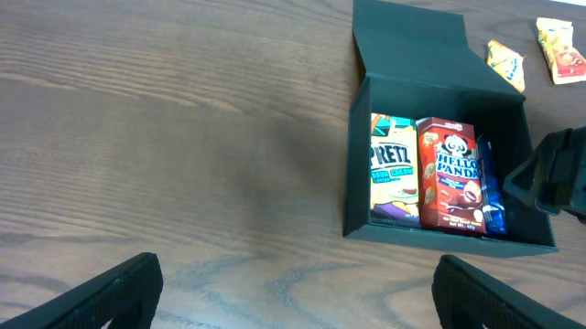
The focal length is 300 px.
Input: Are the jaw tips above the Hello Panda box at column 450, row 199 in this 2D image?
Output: No.
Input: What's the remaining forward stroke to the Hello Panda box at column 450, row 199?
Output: 21.1 cm in the pointing direction.
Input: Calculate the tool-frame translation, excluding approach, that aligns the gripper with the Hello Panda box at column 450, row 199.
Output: It's 17.5 cm to the right and 10.9 cm down in the gripper's frame.
